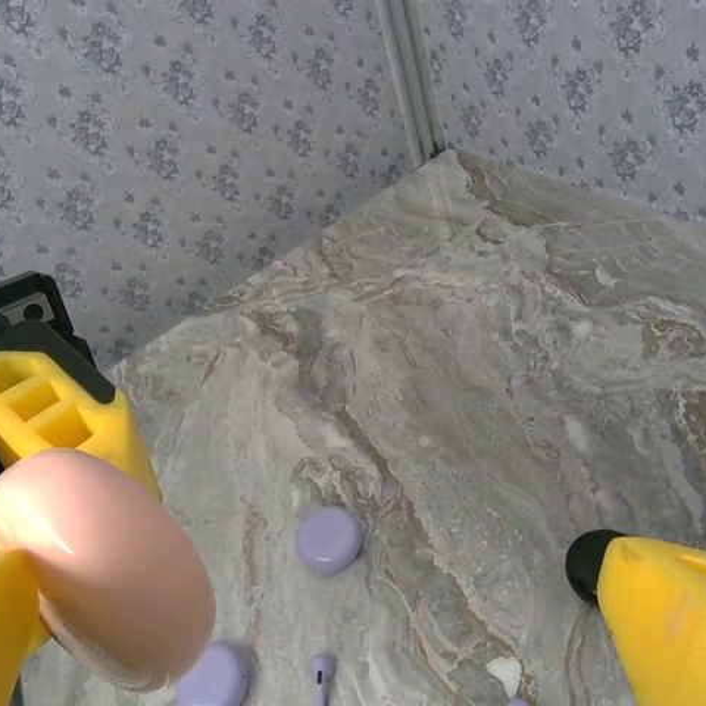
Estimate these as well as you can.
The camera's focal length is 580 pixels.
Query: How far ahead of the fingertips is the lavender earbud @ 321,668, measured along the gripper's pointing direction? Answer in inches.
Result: About 6.8 in, forward only.
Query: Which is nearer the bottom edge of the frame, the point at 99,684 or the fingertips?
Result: The point at 99,684 is closer to the bottom edge than the fingertips.
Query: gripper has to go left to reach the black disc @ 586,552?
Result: No
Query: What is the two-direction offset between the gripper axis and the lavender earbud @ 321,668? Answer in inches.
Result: It's 0.2 in right and 10.4 in down.
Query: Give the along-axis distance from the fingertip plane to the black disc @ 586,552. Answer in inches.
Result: 7.7 in forward.
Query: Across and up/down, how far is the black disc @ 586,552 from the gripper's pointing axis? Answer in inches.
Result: It's 6.6 in right and 7.4 in down.
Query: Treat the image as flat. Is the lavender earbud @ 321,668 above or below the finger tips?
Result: The lavender earbud @ 321,668 appears below the finger tips in the image.
